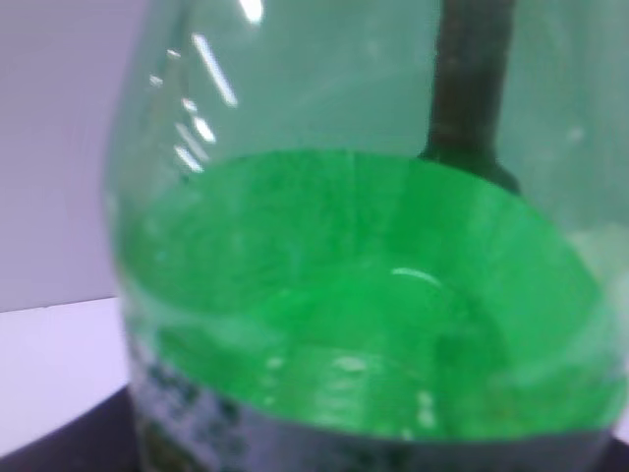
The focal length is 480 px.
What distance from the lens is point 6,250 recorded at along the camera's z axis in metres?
0.343

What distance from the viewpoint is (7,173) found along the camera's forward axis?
318mm

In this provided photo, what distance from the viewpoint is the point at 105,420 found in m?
0.075

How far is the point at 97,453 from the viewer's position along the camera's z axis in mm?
64

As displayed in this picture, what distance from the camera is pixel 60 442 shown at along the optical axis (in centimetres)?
6.8

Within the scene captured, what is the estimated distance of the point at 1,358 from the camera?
31.4 cm

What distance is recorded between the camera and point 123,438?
6.8cm

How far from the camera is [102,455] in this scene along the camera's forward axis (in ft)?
0.207
